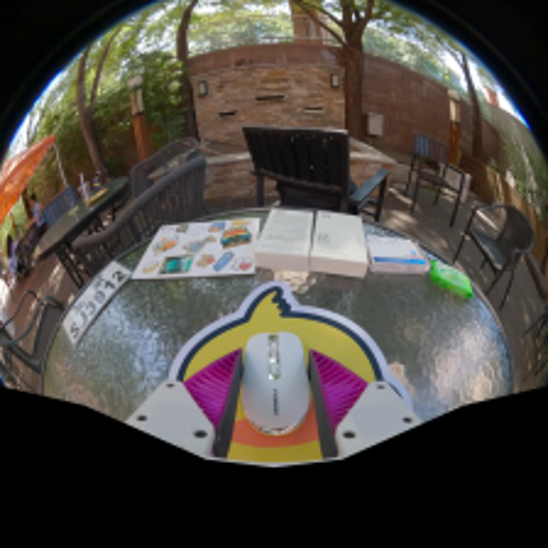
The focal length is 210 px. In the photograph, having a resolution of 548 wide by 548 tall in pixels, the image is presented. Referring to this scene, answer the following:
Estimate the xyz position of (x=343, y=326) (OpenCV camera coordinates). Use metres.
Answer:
(0.076, 0.058, 0.222)

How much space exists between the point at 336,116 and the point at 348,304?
3990 millimetres

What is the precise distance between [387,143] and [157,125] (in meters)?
4.25

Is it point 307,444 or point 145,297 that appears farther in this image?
point 145,297

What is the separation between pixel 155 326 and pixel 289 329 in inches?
6.51

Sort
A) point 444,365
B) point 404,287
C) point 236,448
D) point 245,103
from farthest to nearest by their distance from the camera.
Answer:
point 245,103
point 404,287
point 444,365
point 236,448

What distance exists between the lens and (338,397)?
0.10 metres

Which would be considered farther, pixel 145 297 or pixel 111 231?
pixel 111 231

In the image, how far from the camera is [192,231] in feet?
1.24

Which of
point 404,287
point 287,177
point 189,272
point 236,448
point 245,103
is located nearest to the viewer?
point 236,448

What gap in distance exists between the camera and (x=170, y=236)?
372 mm

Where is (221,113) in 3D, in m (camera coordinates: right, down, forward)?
(-0.912, -2.747, 2.830)

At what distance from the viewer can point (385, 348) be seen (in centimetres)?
19.7

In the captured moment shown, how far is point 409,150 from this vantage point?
3.31 metres

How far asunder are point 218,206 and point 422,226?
2022mm

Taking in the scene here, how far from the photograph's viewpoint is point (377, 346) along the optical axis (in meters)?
0.20

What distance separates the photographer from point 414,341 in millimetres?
198

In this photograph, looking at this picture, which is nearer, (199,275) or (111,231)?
(199,275)

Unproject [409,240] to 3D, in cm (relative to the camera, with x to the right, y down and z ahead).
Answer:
(22.8, -5.4, 30.5)

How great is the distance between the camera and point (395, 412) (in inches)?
2.72

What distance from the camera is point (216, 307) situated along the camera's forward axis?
0.824 ft

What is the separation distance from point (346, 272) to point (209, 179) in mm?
2088

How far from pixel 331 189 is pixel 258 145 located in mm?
365
